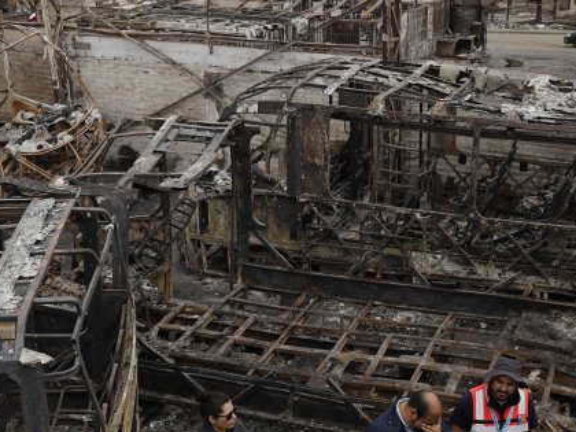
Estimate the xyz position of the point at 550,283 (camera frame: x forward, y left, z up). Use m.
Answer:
(10.48, -3.47, -0.89)

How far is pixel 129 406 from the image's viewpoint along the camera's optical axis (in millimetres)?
6357

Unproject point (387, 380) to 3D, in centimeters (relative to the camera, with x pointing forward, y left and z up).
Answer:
(814, -102, -169)

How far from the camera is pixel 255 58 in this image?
18637 millimetres

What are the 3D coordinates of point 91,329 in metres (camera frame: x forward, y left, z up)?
(7.61, 1.85, -1.08)

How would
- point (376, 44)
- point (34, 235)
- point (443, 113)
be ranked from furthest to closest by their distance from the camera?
point (376, 44) > point (443, 113) > point (34, 235)

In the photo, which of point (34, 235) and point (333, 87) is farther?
point (333, 87)

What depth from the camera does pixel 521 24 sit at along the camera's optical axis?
3775 cm

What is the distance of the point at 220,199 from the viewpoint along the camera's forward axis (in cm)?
1215

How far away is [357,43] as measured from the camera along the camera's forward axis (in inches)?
866

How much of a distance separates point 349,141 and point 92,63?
969 centimetres

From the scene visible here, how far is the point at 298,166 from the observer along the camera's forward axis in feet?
36.0

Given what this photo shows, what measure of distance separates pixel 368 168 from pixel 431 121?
10.8 feet

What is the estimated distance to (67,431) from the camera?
7327 millimetres

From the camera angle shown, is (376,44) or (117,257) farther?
(376,44)

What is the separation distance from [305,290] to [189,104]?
10030 millimetres

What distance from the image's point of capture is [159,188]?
8.66 metres

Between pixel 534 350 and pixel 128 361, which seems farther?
pixel 534 350

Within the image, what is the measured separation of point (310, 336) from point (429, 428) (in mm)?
4224

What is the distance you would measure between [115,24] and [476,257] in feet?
42.4

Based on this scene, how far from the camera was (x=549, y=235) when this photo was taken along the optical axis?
11.6m

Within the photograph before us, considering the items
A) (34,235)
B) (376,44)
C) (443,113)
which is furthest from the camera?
(376,44)

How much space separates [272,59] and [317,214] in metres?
8.39
